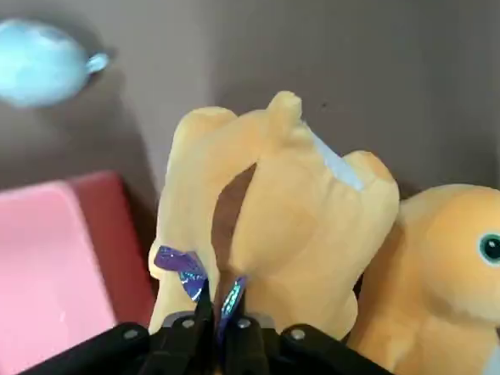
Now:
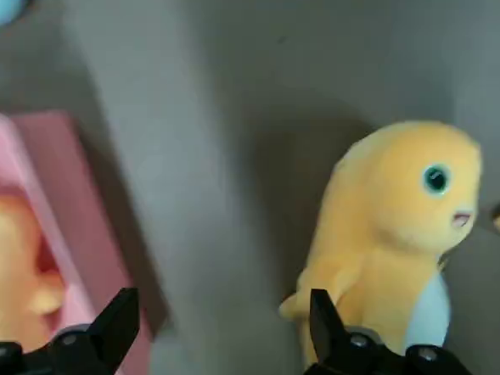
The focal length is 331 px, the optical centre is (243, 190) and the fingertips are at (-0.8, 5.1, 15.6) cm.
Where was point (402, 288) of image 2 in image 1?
[462, 364]
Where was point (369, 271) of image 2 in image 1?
[424, 342]
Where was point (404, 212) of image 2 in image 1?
[460, 281]
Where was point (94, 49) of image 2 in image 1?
[147, 114]
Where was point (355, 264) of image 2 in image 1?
[408, 333]
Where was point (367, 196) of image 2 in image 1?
[419, 262]
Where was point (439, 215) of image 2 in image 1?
[498, 284]
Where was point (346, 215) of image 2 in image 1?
[396, 281]
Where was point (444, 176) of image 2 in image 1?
out of view
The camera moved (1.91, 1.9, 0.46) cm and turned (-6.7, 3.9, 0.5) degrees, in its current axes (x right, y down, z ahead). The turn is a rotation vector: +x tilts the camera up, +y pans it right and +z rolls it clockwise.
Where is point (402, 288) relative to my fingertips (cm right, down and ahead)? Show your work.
Same point in image 1: (462, 364)
Lens distortion: small
Corrected for the turn = (462, 364) rotated by (6.7, -3.9, -0.5) degrees = (422, 310)
Parallax in y = 310 - 288 = 22 px
Pixels from centre = 310 - 190 = 120 px
Depth = (focal length * move down - pixels from centre * move ahead) / parallax = (331 * 1.9 - 120 * 0.46) / 22 = (628.9 - 55.2) / 22 = 573.7 / 22 = 26.1 cm
Right of the camera ≈ 12.7 cm
Down from the camera ≈ 7.9 cm
Offset = (right, down, depth) - fingertips = (12.7, 7.9, 26.1) - (-0.8, 5.1, 15.6) = (13.5, 2.8, 10.5) cm
Would the fingertips close on that exact spot? no
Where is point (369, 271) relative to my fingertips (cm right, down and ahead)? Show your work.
Same point in image 1: (424, 342)
Lens distortion: small
Corrected for the turn = (424, 342) rotated by (6.7, -3.9, -0.5) degrees = (390, 292)
Parallax in x = 390 - 369 = 21 px
Pixels from centre = 390 - 243 = 147 px
Depth = (focal length * move right - pixels from centre * move ahead) / parallax = (331 * 1.91 - 147 * 0.46) / 21 = (632.21 - 67.62) / 21 = 564.59 / 21 = 26.9 cm
Right of the camera ≈ 10.4 cm
Down from the camera ≈ 6.6 cm
Offset = (right, down, depth) - fingertips = (10.4, 6.6, 26.9) - (-0.8, 5.1, 15.6) = (11.2, 1.5, 11.3) cm
Would the fingertips close on that exact spot? no
